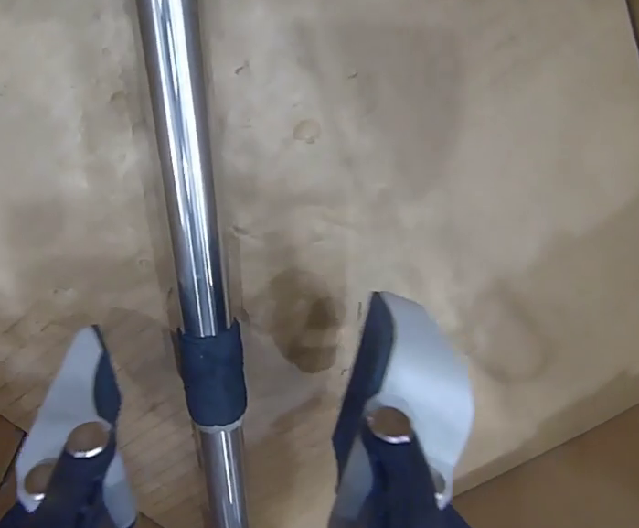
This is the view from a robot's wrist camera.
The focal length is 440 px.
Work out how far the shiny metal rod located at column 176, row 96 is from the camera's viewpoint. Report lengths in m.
Around 0.104 m.
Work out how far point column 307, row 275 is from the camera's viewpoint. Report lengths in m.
Around 0.144 m.
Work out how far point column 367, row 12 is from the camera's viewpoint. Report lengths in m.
Around 0.119 m.
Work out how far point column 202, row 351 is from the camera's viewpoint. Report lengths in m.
Around 0.129 m.
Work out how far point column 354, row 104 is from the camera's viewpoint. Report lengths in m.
Around 0.127 m.
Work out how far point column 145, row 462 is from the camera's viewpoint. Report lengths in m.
Around 0.163 m.
